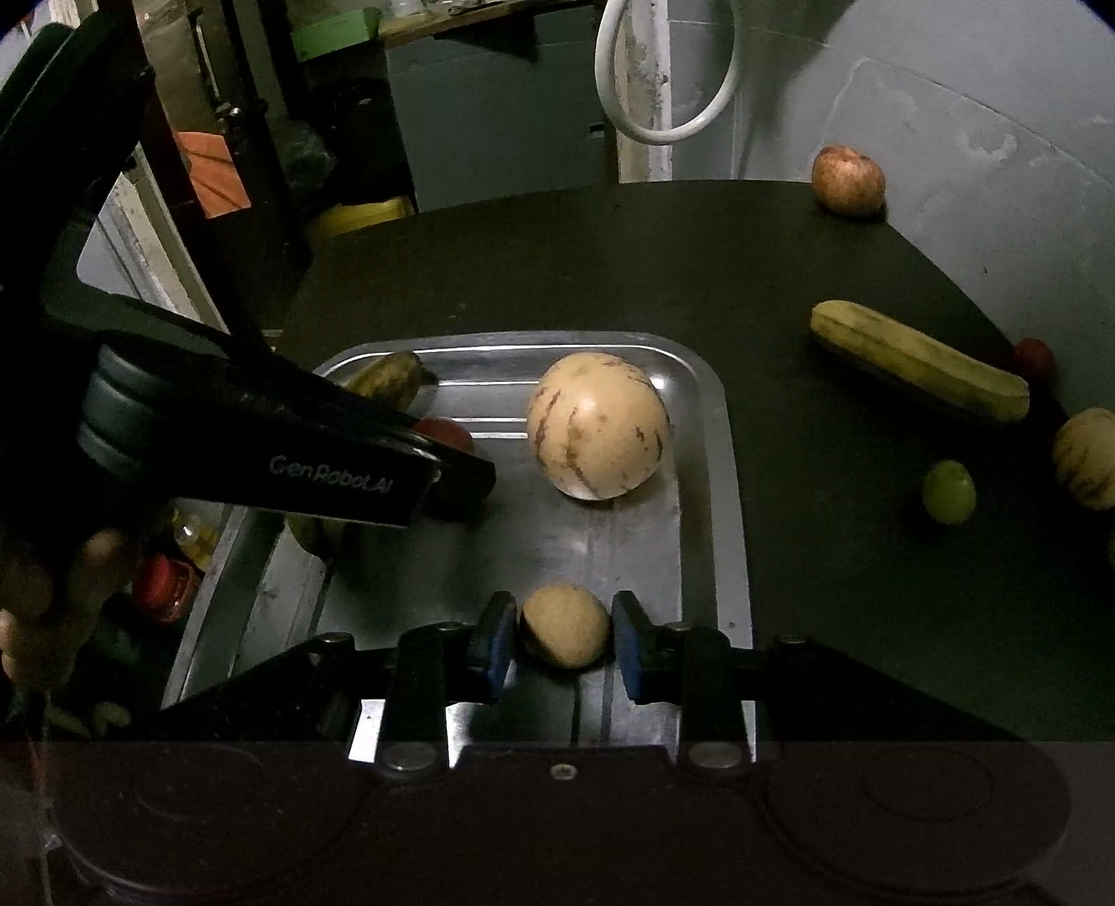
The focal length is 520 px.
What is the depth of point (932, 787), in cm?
4.1
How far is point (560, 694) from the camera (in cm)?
15.8
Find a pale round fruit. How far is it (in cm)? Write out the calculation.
Position in the image: (598, 423)
Edge pixels: (562, 359), (630, 489)
Apparent size = √((630 − 562)² + (489 − 359)²) = 147 px
Real size ≈ 5.2 cm
Distance = focal length × real size ÷ apparent size = 520 × 5.2 ÷ 147 = 18.4 cm
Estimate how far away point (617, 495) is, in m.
0.188
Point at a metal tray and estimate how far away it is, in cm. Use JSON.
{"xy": [667, 542], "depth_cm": 18.6}
